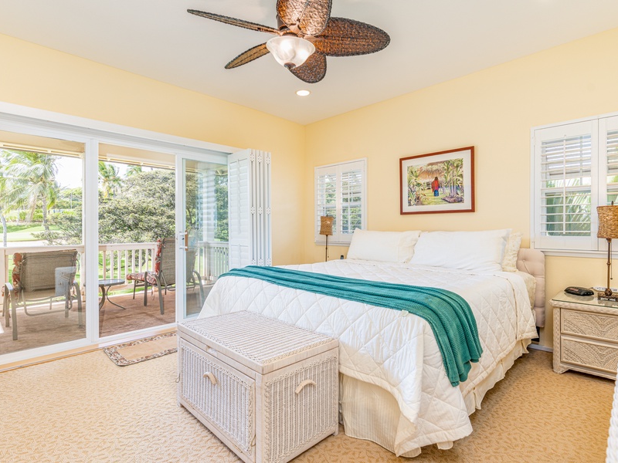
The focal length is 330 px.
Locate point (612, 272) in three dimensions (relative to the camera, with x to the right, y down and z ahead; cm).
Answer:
(239, 32, 262)

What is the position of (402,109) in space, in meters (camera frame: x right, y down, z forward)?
(1.09, -1.43, 3.88)

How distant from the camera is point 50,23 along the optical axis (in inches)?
98.8

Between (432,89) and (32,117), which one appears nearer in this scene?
(32,117)

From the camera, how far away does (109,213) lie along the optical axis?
5.57 meters

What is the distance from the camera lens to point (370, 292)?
187 cm

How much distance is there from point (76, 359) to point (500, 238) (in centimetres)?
374

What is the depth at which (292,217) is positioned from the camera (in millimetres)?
4847

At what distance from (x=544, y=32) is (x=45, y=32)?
3.96 m

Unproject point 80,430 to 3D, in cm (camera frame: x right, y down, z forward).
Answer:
(-127, 110, 184)

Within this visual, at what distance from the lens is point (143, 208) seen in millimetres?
5845

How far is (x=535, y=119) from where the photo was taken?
9.73ft

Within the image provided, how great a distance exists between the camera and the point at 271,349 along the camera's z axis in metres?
1.59

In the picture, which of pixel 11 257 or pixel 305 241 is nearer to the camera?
pixel 11 257

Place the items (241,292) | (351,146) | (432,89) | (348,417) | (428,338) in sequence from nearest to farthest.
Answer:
(428,338), (348,417), (241,292), (432,89), (351,146)

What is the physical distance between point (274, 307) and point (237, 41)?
87.7 inches

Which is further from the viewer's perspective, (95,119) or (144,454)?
(95,119)

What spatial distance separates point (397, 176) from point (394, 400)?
2.82 meters

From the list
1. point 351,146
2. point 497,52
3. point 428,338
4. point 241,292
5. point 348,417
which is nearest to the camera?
point 428,338

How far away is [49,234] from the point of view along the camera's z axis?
2.98m

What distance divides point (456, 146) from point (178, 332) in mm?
3126

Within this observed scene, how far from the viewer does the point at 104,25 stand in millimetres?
2545

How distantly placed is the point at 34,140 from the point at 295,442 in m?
3.24
